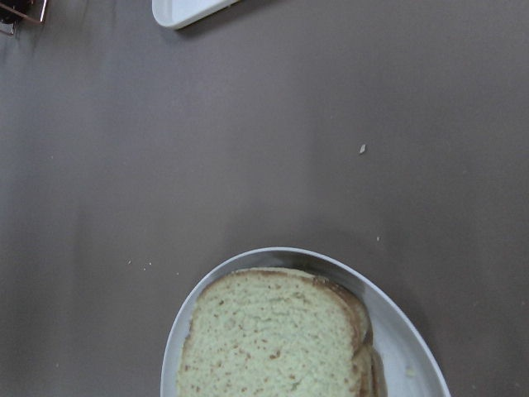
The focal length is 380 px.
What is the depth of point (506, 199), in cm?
20.6
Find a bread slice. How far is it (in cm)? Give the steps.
Position in the image: (276, 331)
Endpoints: (190, 332), (370, 332)
Apparent size = 370 - 190 = 180 px
Actual size: about 11.5 cm
Depth = focal length * actual size / apparent size = 380 * 11.5 / 180 = 24.3 cm
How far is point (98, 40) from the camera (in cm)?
44.2
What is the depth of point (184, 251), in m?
0.328
